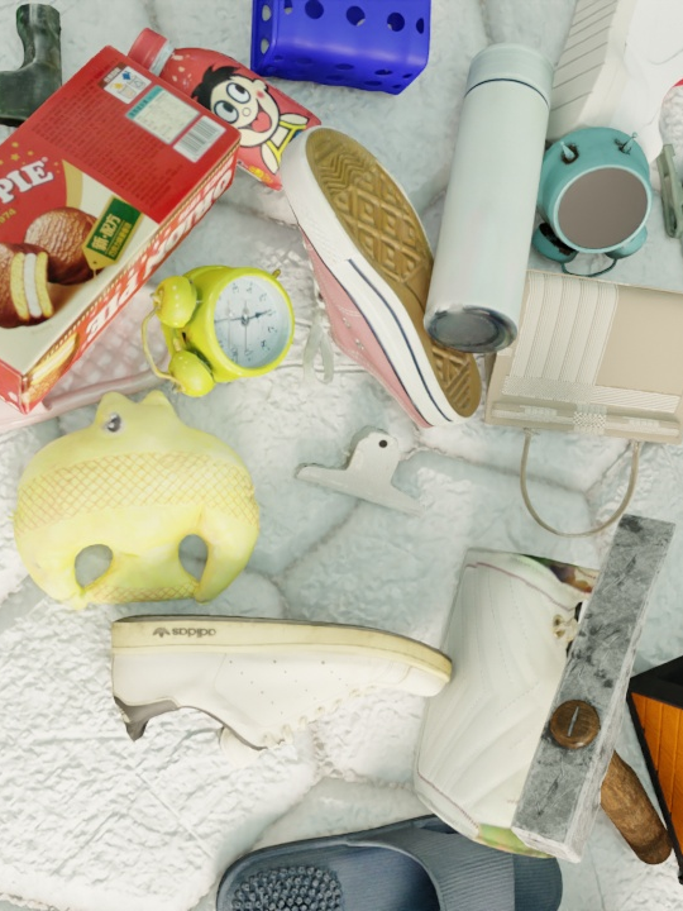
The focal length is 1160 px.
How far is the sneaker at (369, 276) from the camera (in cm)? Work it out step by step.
Edge pixels: (316, 126), (435, 427)
Real span parallel to the image plane ≈ 23.1 cm
Span in the image = sqrt((435 - 316)^2 + (427 - 126)^2) = 324 px
Depth = focal length * real span / span in the image = 1160 * 23.1 / 324 = 82.7 cm
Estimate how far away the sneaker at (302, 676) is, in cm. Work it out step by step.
Edge pixels: (111, 665), (449, 682)
Real span parallel to the image plane ≈ 23.4 cm
Span in the image = sqrt((449 - 111)^2 + (682 - 665)^2) = 338 px
Depth = focal length * real span / span in the image = 1160 * 23.4 / 338 = 80.3 cm
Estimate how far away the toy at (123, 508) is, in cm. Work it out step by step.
Edge pixels: (15, 507), (259, 507)
Real span parallel to the image plane ≈ 16.7 cm
Span in the image = 259 - 15 = 244 px
Depth = focal length * real span / span in the image = 1160 * 16.7 / 244 = 79.4 cm
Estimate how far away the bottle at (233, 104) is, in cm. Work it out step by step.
Edge pixels: (134, 41), (286, 147)
Real span parallel to the image plane ≈ 13.1 cm
Span in the image = sqrt((286 - 134)^2 + (147 - 41)^2) = 185 px
Depth = focal length * real span / span in the image = 1160 * 13.1 / 185 = 82.1 cm
